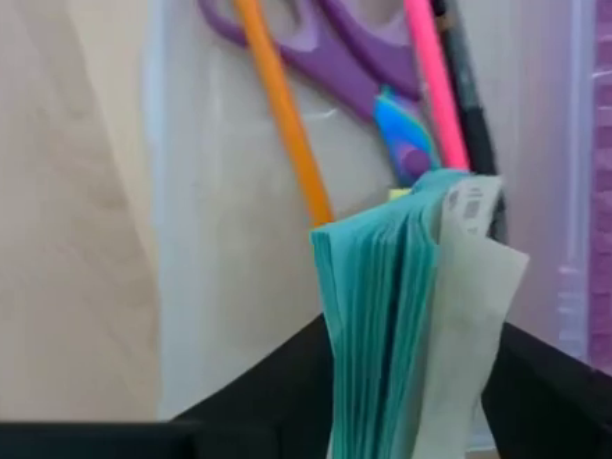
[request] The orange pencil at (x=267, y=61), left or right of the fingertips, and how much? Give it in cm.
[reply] In the left-right direction, the orange pencil at (x=267, y=61) is displaced from the claw by 4.3 centimeters left.
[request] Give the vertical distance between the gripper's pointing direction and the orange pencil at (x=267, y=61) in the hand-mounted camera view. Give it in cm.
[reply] In the end effector frame, the vertical misalignment between the approach axis and the orange pencil at (x=267, y=61) is 6.3 centimeters up.
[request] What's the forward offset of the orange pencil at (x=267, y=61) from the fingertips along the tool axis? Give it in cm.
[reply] To be level with the orange pencil at (x=267, y=61), the gripper must still advance 6.9 centimeters.
